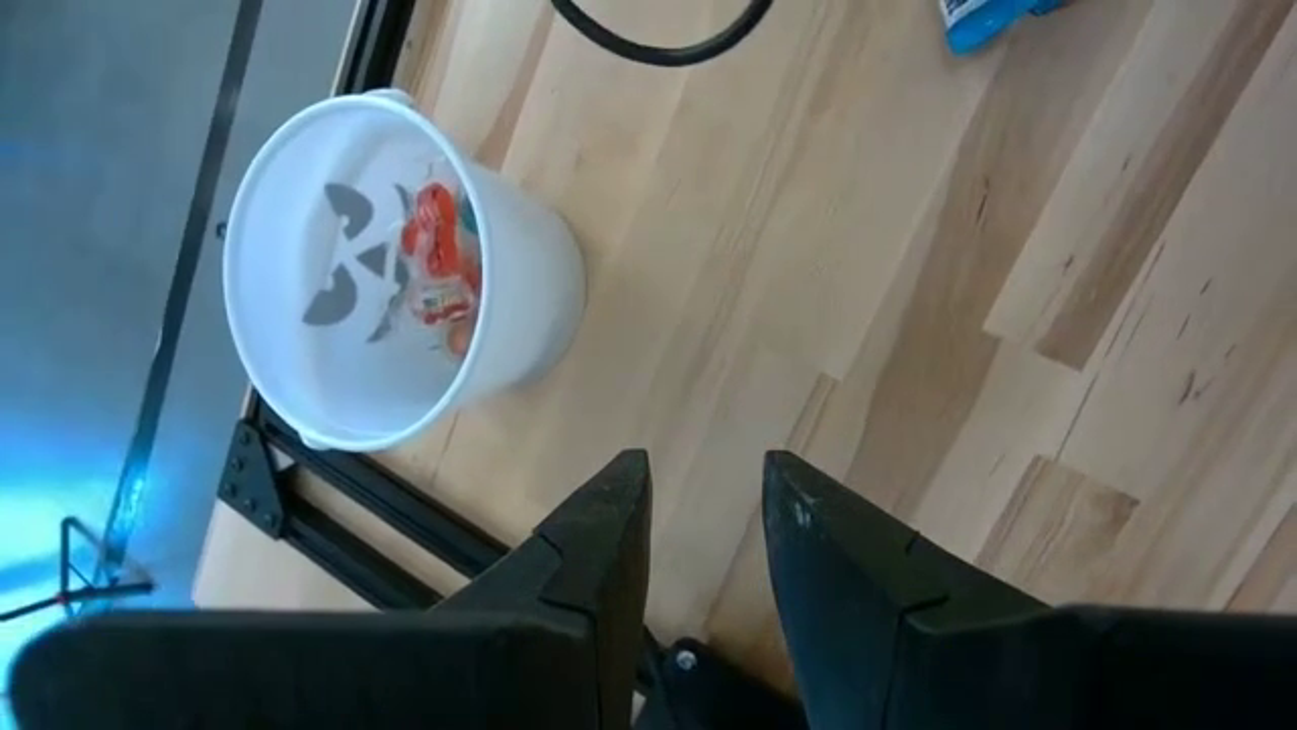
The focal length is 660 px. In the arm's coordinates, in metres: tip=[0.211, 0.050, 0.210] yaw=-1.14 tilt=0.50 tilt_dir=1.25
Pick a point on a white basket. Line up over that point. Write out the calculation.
White basket: at (386, 264)
Spot straight below the gripper: (846, 401)
Error right in the picture: about -0.246 m
Error up in the picture: about 0.076 m
Picture right, in the arm's axes = (cos(yaw), sin(yaw)) = (cos(-1.14), sin(-1.14)) = (0.418, -0.909)
Picture up, in the arm's axes = (-sin(yaw), cos(yaw)) = (0.909, 0.418)
Move = error right * picture right + error up * picture up = -0.246 * (0.418, -0.909) + 0.076 * (0.909, 0.418) = (-0.034, 0.255) m
Goal = tip + move = (0.211, 0.050) + (-0.034, 0.255) = (0.177, 0.305) m
Distance to move = sqrt((-0.034)^2 + 0.255^2) = 0.257 m
Lined up already (within 0.02 m)? 0.257 >= 0.02, so no
